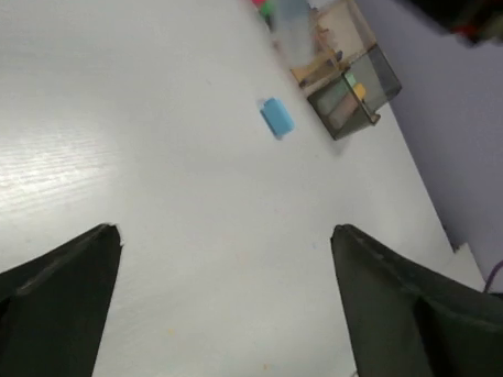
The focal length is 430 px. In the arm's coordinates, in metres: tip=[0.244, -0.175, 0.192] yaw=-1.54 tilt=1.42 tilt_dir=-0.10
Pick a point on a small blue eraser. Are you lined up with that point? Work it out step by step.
Small blue eraser: at (274, 112)
Where the gripper would land if lowered vertically: (42, 312)
Error right in the picture ≈ 0.205 m
Error up in the picture ≈ 0.248 m
Picture right, in the arm's axes = (cos(yaw), sin(yaw)) = (cos(-1.54), sin(-1.54)) = (0.031, -1.000)
Picture up, in the arm's axes = (-sin(yaw), cos(yaw)) = (1.000, 0.031)
Move = error right * picture right + error up * picture up = 0.205 * (0.031, -1.000) + 0.248 * (1.000, 0.031) = (0.254, -0.197) m
Target = tip + move = (0.244, -0.175) + (0.254, -0.197) = (0.498, -0.372) m
Length of the move = sqrt(0.254^2 + (-0.197)^2) = 0.321 m
Lined up (within 0.02 m)? 0.321 >= 0.02, so no
